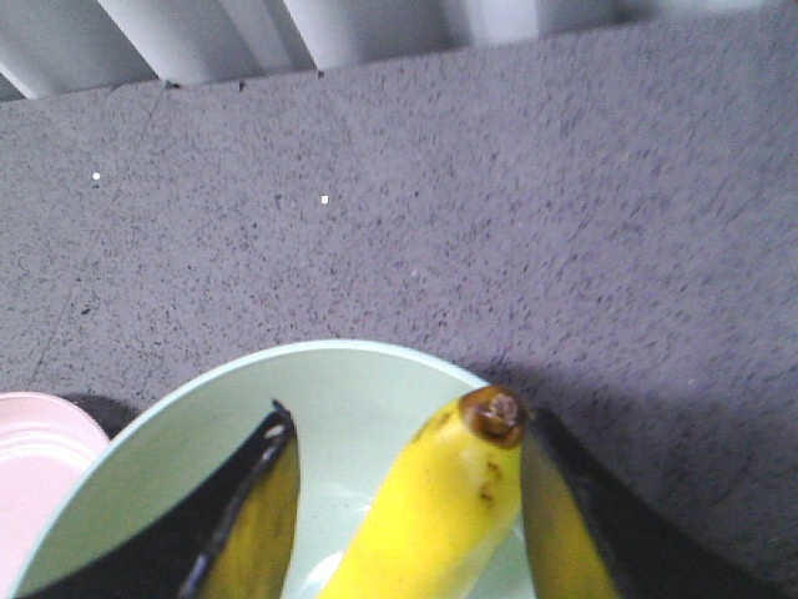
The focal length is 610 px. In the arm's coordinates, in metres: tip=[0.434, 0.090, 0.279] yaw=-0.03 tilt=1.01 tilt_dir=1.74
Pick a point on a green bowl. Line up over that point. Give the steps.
Green bowl: at (358, 398)
Spot straight below the gripper: (468, 518)
Gap right in the image: about -0.043 m
Gap up in the image: about 0.054 m
Image right, in the arm's axes = (cos(yaw), sin(yaw)) = (cos(-0.03), sin(-0.03)) = (1.000, -0.030)
Image up, in the arm's axes = (-sin(yaw), cos(yaw)) = (0.030, 1.000)
Move = gap right * image right + gap up * image up = -0.043 * (1.000, -0.030) + 0.054 * (0.030, 1.000) = (-0.041, 0.055) m
Goal = tip + move = (0.434, 0.090) + (-0.041, 0.055) = (0.393, 0.145) m
Length of the move = sqrt((-0.041)^2 + 0.055^2) = 0.069 m
Lined up already (within 0.02 m)? 0.069 >= 0.02, so no
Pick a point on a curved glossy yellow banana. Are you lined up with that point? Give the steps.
Curved glossy yellow banana: at (447, 502)
Spot straight below the gripper: (468, 518)
Gap right in the image: about -0.004 m
Gap up in the image: about 0.004 m
Image right, in the arm's axes = (cos(yaw), sin(yaw)) = (cos(-0.03), sin(-0.03)) = (1.000, -0.030)
Image up, in the arm's axes = (-sin(yaw), cos(yaw)) = (0.030, 1.000)
Move = gap right * image right + gap up * image up = -0.004 * (1.000, -0.030) + 0.004 * (0.030, 1.000) = (-0.004, 0.004) m
Goal = tip + move = (0.434, 0.090) + (-0.004, 0.004) = (0.430, 0.094) m
Length of the move = sqrt((-0.004)^2 + 0.004^2) = 0.006 m
Lined up (within 0.02 m)? 0.006 < 0.02, so yes
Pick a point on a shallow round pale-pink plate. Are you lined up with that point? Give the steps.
Shallow round pale-pink plate: at (51, 442)
Spot straight below the gripper: (468, 518)
Gap right in the image: about -0.230 m
Gap up in the image: about 0.080 m
Image right, in the arm's axes = (cos(yaw), sin(yaw)) = (cos(-0.03), sin(-0.03)) = (1.000, -0.030)
Image up, in the arm's axes = (-sin(yaw), cos(yaw)) = (0.030, 1.000)
Move = gap right * image right + gap up * image up = -0.230 * (1.000, -0.030) + 0.080 * (0.030, 1.000) = (-0.228, 0.087) m
Goal = tip + move = (0.434, 0.090) + (-0.228, 0.087) = (0.206, 0.177) m
Length of the move = sqrt((-0.228)^2 + 0.087^2) = 0.244 m
Lined up (within 0.02 m)? 0.244 >= 0.02, so no
